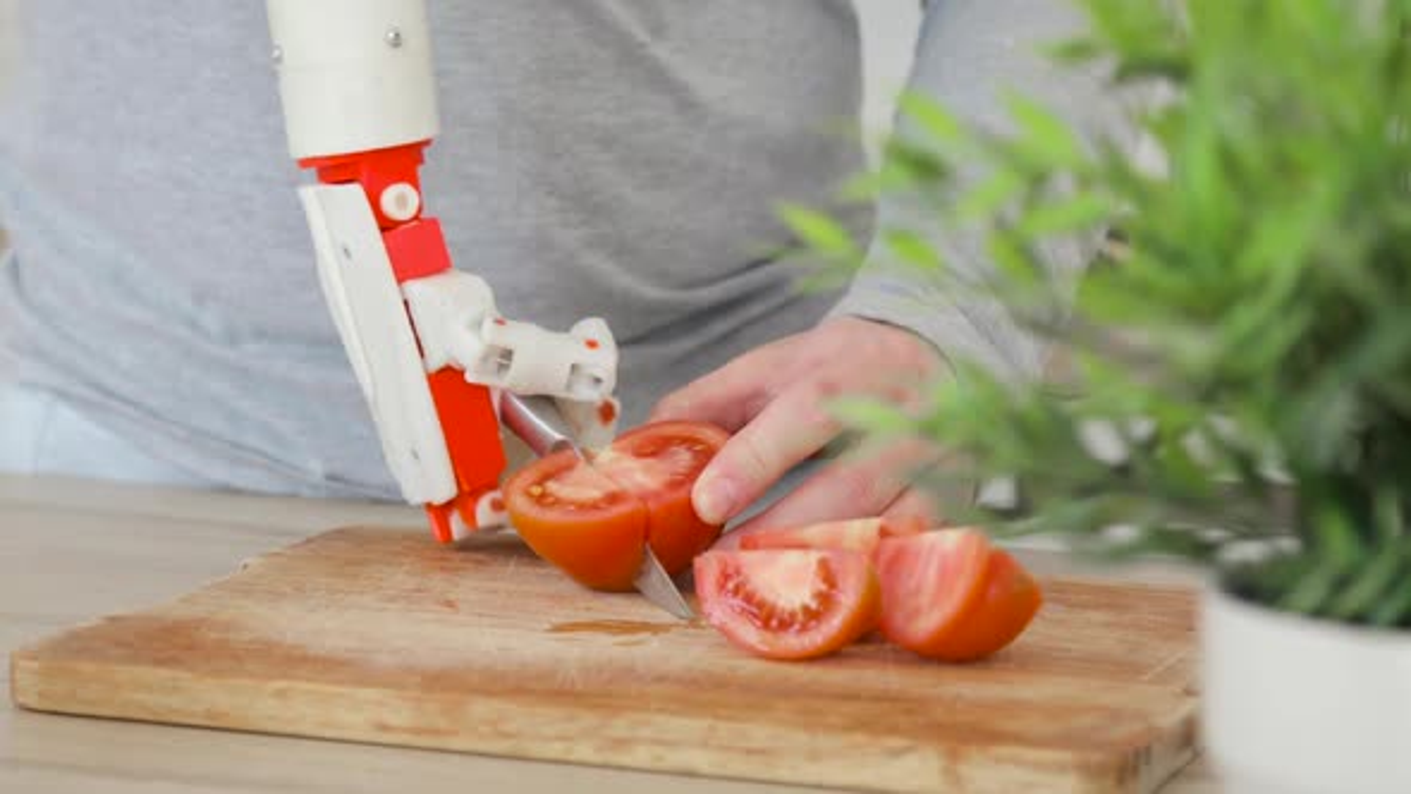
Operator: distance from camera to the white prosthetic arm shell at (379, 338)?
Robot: ~986 mm
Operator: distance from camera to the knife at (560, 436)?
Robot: ~1013 mm
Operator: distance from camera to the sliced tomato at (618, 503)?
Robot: ~981 mm
